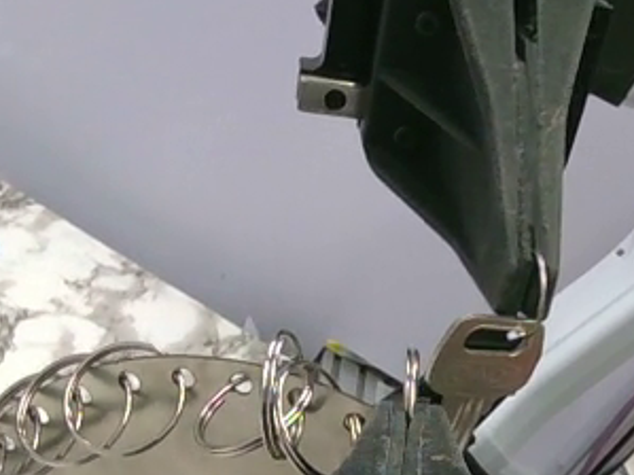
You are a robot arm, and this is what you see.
What's the z-distance of the silver key located at (486, 359) from the camera? 0.163 m.
Figure out whether the point at (331, 191) or the point at (512, 11) is nearer the camera. The point at (512, 11).
checking depth order, the point at (605, 47) or the point at (134, 295) nearer the camera? The point at (605, 47).
Which sits further from the lens, the point at (403, 37) or the point at (406, 442)? The point at (403, 37).
At what distance from the camera does the point at (579, 3) appear? 0.183 m.
If you measured straight from the point at (403, 37) to the silver key located at (486, 359) with a ruler, what would you get? 0.088 m.
How far from the point at (512, 11) is the point at (134, 295)? 0.591 m.
